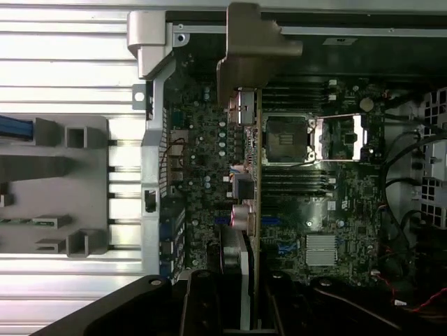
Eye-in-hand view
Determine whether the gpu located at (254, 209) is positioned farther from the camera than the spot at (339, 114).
Nope
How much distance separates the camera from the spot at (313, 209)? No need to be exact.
0.40 m
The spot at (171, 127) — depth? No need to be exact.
0.37 m
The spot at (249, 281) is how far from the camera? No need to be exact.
0.12 m
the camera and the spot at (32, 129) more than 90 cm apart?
Nope
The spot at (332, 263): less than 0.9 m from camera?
Yep
